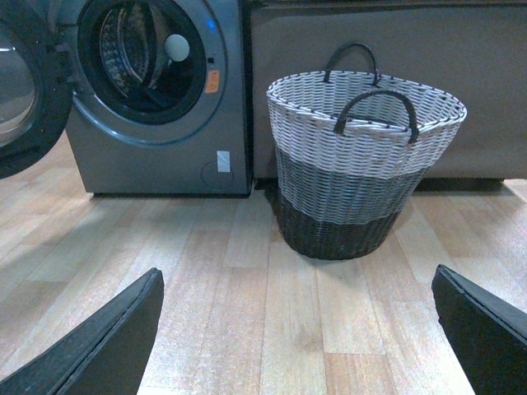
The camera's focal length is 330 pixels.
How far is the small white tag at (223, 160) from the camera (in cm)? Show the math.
Real size ≈ 6.3 cm
Edge pixels: (223, 150), (224, 172)
Apparent size = √((224 − 223)² + (172 − 150)²) = 22 px
Distance = focal length × real size / apparent size = 330 × 6.3 / 22 = 94.5 cm
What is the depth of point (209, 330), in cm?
69.4
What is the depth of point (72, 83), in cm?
89.4
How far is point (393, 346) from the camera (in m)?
0.653
